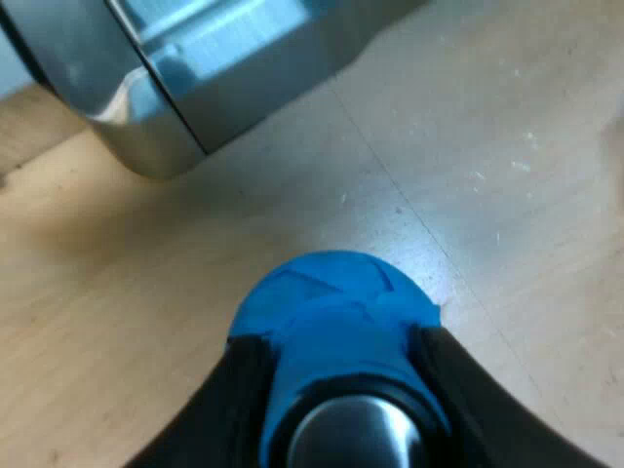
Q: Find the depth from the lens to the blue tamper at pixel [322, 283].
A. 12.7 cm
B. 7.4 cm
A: A.
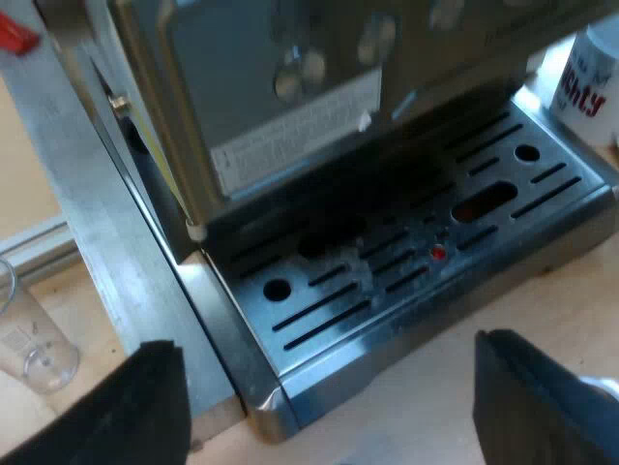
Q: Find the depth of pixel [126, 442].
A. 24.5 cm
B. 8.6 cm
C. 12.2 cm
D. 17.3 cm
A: B.
